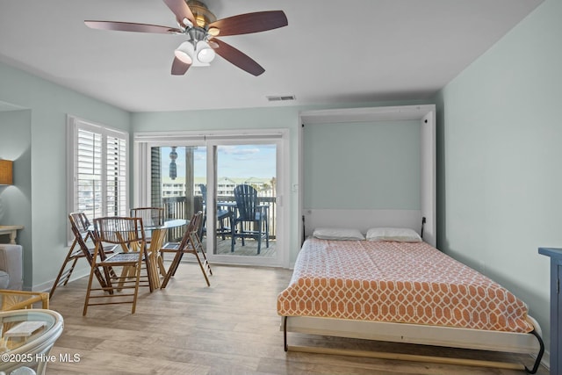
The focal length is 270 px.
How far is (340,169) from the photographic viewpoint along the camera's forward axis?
3.97 m

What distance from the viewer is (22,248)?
2848 mm

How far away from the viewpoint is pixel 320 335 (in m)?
2.26

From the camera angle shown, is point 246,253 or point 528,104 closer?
point 528,104

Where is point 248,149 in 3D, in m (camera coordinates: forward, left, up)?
(4.32, 0.52, 0.59)

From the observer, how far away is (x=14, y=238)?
116 inches

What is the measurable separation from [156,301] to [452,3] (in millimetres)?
3598

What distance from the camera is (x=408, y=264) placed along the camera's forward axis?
2451 mm

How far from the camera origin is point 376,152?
12.8 ft

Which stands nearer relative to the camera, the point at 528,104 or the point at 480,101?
the point at 528,104

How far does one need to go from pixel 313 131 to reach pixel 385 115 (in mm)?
982

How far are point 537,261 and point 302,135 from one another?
2786mm

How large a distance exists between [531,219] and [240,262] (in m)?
3.49

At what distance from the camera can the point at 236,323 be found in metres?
2.42

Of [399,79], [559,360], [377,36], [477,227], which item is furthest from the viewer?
[399,79]

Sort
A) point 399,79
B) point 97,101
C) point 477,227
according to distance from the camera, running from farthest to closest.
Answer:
1. point 97,101
2. point 399,79
3. point 477,227

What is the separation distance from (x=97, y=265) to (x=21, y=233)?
1105 millimetres

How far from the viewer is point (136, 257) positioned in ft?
9.58

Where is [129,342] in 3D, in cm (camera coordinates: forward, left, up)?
(213, 118, -120)

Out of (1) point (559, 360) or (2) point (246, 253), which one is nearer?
(1) point (559, 360)

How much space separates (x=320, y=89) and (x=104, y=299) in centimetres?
346

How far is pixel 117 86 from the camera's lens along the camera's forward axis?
3342 millimetres

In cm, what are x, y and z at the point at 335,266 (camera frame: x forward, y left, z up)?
(238, -47, -68)
